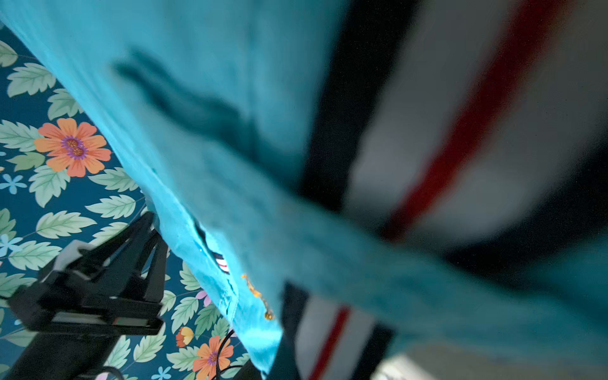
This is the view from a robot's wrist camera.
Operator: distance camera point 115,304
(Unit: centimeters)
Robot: It's 19.0 centimeters away.
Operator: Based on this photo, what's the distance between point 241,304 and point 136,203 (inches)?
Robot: Close to 16.9 inches.
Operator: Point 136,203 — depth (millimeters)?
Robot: Somewhere near 457 millimeters.
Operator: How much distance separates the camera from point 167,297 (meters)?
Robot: 0.485 meters or so.
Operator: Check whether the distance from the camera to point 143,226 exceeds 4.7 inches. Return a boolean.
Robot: true
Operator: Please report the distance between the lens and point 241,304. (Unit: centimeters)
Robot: I'd estimate 17.1 centimeters.
